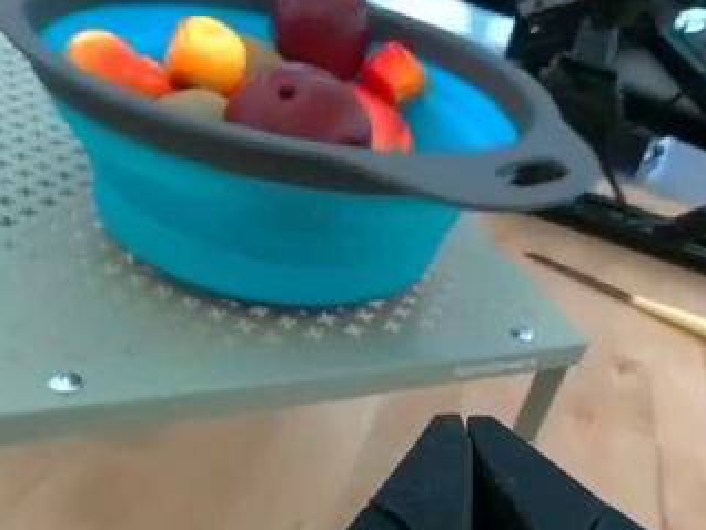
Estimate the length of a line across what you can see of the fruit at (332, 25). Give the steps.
Real size ≈ 4.1 cm
Endpoints: (277, 5), (366, 37)
Apparent size = √((366 − 277)² + (37 − 5)²) = 95 px
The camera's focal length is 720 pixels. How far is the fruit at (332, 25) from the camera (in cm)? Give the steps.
Distance from the camera = focal length × real size ÷ apparent size = 720 × 4.1 ÷ 95 = 31.1 cm
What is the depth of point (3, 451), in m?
0.370
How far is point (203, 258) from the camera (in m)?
0.239
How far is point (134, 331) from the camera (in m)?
0.238
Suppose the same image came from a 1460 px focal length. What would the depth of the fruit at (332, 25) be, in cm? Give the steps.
Distance from the camera = focal length × real size ÷ apparent size = 1460 × 4.1 ÷ 95 = 63.0 cm
